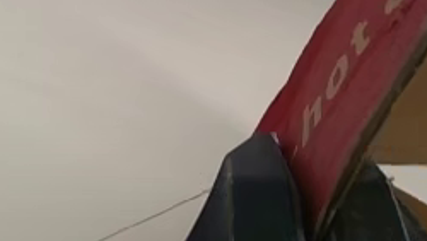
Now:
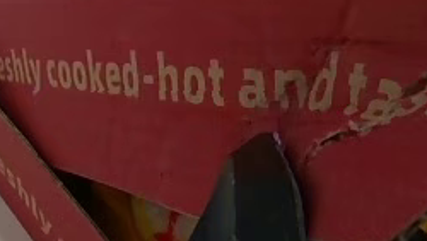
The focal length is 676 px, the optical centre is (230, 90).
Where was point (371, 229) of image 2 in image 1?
on the gripper
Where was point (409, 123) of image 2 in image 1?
on the gripper
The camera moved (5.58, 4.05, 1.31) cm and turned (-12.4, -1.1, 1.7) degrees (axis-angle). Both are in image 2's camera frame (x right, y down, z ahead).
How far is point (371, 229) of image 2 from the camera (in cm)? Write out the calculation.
In image 1: it moves with the camera, so can't triangulate
Estimated depth: about 6.6 cm
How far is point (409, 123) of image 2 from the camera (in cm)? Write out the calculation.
In image 1: it moves with the camera, so can't triangulate
Estimated depth: about 7.1 cm
